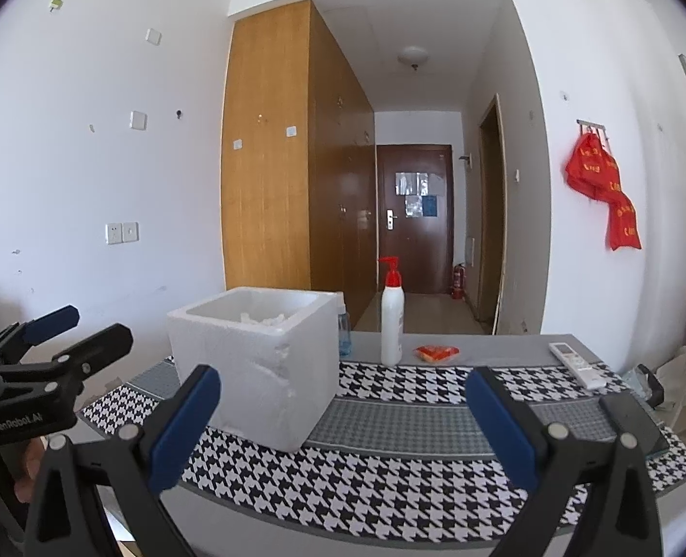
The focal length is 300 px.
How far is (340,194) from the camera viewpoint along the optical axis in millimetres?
2195

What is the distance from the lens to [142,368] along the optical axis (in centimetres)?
112.2

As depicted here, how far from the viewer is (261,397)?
0.30 meters

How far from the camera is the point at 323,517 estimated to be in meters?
0.22

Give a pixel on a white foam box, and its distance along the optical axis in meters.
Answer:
(254, 365), 0.293 meters

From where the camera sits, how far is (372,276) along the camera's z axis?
3.81m

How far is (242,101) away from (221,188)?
577 millimetres

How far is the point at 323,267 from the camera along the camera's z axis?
188.5 centimetres

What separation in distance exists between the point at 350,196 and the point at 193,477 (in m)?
2.45

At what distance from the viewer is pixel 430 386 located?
1.494 ft

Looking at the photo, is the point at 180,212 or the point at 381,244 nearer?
the point at 180,212

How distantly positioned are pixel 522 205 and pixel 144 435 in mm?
1986

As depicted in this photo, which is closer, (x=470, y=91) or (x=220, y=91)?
(x=220, y=91)

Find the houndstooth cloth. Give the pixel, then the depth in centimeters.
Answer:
(390, 481), 26.2 centimeters

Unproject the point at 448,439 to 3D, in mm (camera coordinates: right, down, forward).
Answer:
(134, 205, 321)

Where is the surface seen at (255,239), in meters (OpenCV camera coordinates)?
(-0.514, -0.233, 1.696)

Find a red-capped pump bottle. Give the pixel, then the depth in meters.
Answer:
(391, 316), 0.516 meters

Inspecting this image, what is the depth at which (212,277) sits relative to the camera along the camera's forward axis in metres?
1.68

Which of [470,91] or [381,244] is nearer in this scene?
[470,91]

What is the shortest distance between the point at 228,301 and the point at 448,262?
3.79 m
